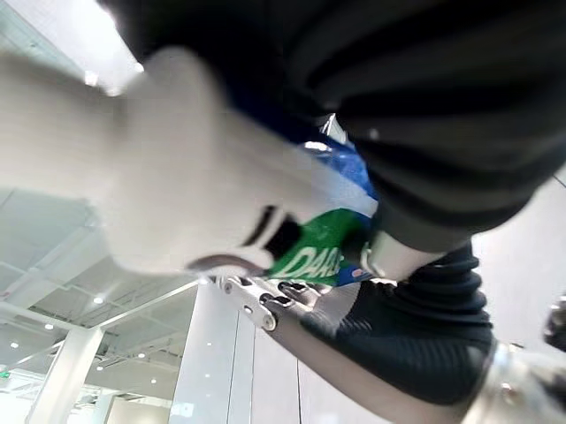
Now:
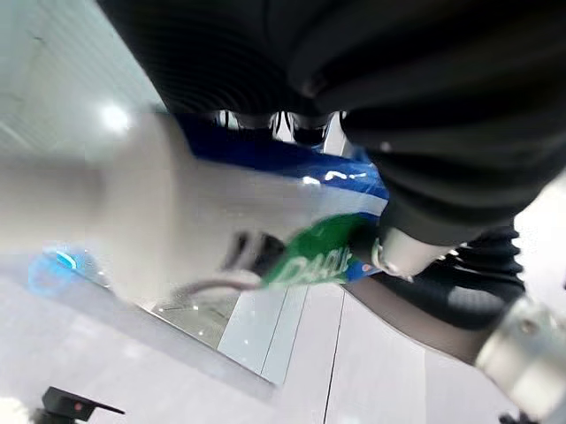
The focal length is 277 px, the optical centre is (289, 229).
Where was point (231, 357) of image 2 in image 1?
out of view
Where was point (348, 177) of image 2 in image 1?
moved
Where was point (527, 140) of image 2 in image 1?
on the gripper
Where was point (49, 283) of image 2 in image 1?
out of view
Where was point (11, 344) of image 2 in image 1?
out of view
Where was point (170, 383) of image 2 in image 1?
out of view
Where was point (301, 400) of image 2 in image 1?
out of view
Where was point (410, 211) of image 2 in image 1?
on the gripper
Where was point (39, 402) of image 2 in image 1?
out of view
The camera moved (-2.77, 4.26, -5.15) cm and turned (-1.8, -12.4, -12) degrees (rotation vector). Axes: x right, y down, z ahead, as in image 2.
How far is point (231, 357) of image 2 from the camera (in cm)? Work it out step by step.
Match in image 1: out of view, so can't triangulate
Depth ~ 54.0 cm
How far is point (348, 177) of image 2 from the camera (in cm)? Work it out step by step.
Match in image 1: it moved, so can't triangulate
Depth ~ 11.4 cm
